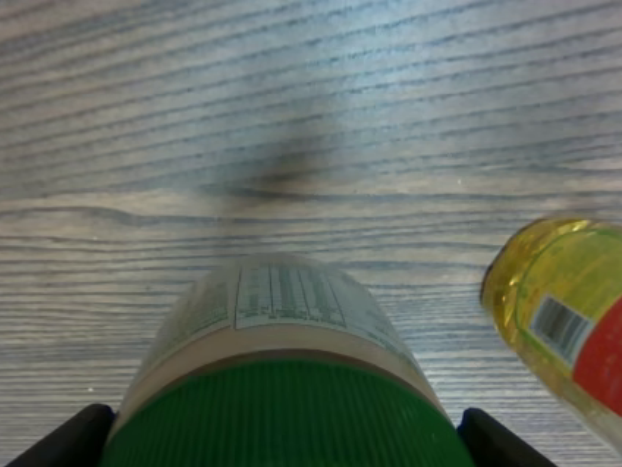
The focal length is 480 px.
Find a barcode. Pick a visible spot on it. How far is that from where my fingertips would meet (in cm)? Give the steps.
Where the fingertips would meet: at (278, 434), depth ≈ 9.5 cm
Barcode: at (561, 325), depth ≈ 16.0 cm
Ahead = object depth − fingertip depth = 16.0 − 9.5 = 6.5 cm
Right of the fingertips ≈ 9.5 cm
Down from the fingertips ≈ -1.4 cm
Total distance = √(ahead² + right² + down²) = √(6.5² + 9.5² + (-1.4)²) = 11.6 cm
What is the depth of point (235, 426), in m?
0.065
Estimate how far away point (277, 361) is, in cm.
7.5
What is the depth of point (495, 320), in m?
0.210
